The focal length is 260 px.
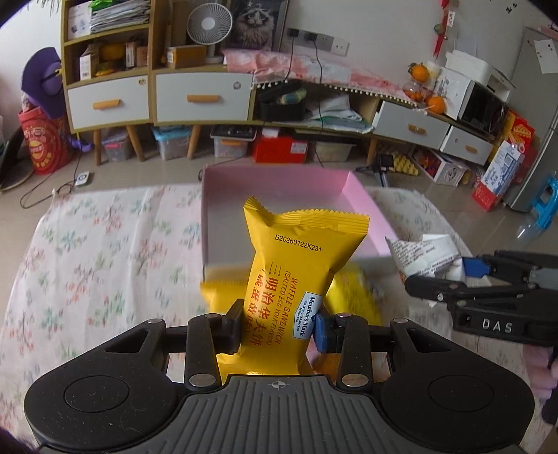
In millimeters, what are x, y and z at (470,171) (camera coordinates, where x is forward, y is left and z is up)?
(1307, -1227, 451)

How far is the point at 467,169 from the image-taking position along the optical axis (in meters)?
1.28

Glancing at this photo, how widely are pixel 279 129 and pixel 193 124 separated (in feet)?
1.19

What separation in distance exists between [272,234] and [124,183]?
3.288 ft

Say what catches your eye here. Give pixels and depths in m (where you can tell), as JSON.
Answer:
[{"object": "fan", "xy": [209, 24], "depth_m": 0.708}, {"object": "pink box", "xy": [366, 209]}, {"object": "yellow waffle sandwich packet", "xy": [296, 272], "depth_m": 0.121}, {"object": "floral tablecloth", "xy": [104, 251], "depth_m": 0.290}]

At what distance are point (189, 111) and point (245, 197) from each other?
2.266 ft

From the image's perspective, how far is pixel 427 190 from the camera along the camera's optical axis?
1251 millimetres

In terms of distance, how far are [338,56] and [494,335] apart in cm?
134.2

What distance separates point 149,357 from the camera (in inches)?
2.62

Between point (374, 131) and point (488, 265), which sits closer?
point (488, 265)

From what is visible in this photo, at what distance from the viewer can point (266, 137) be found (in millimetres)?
1034

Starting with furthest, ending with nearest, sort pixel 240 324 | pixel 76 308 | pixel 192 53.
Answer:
pixel 192 53 → pixel 76 308 → pixel 240 324

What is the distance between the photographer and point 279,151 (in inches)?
42.56

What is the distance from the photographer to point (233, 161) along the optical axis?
1.08m

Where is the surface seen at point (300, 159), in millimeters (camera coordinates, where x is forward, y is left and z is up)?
(1130, -94, 367)

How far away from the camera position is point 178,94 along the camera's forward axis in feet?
2.62

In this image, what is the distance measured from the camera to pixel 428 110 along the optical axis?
1031 millimetres

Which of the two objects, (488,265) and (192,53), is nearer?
(488,265)
